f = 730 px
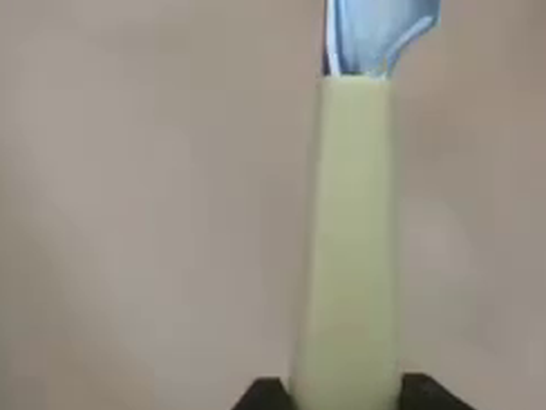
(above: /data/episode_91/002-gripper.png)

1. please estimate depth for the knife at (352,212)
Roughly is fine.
106 mm
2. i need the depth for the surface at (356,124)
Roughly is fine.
109 mm
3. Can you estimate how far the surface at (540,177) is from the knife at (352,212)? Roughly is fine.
156 mm
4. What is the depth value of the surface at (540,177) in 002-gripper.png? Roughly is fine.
242 mm
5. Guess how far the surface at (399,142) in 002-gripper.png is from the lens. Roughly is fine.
243 mm
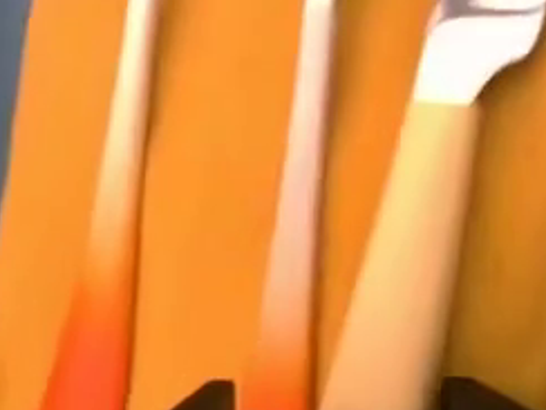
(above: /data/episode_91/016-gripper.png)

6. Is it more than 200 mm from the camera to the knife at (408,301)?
no
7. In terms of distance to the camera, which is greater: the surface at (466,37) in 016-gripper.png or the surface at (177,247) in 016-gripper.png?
the surface at (177,247) in 016-gripper.png
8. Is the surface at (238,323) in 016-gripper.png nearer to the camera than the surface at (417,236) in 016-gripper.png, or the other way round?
the surface at (417,236) in 016-gripper.png
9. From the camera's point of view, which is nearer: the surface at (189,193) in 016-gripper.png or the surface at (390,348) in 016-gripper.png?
the surface at (390,348) in 016-gripper.png
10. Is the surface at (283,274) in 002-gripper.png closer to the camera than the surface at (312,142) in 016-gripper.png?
no
